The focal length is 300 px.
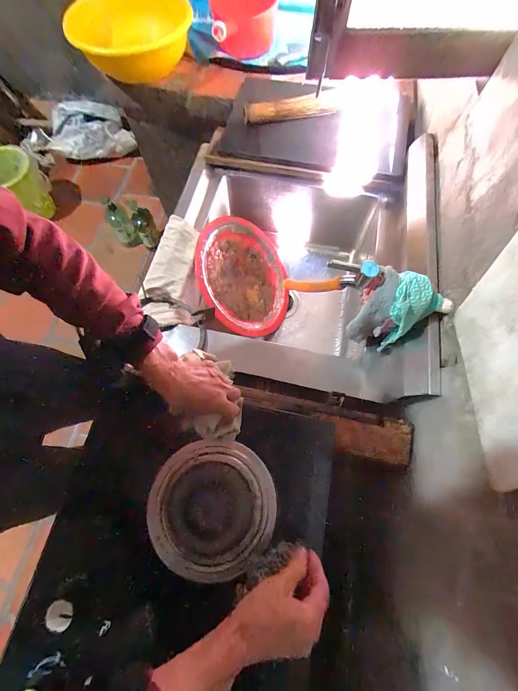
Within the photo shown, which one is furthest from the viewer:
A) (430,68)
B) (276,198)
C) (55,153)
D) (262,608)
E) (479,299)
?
(55,153)

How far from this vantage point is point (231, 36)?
128.1cm

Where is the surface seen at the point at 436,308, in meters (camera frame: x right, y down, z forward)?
(0.288, -0.059, 0.489)

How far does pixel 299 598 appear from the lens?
0.34 metres

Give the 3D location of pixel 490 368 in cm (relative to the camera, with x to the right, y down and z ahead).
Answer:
(27.8, 2.8, 36.4)

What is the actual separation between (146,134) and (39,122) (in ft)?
4.38

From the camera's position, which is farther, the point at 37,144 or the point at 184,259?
the point at 37,144

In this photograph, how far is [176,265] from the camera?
0.70m

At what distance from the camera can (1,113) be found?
185.5 centimetres

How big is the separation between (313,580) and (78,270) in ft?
1.48

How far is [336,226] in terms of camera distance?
0.87m

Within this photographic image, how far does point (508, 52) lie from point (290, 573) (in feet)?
2.52

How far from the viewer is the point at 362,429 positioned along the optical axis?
0.54 m

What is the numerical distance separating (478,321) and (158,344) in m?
0.44

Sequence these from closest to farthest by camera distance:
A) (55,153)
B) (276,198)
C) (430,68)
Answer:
(430,68) → (276,198) → (55,153)

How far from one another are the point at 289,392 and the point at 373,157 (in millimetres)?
986

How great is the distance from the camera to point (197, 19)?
3.462 feet

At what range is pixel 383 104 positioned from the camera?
2.679ft

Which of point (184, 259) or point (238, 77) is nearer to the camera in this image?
point (184, 259)

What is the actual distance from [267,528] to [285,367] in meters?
0.30

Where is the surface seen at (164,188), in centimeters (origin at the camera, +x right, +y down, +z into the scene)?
(-40.5, -67.6, 129.9)

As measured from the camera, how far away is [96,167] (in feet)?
6.25
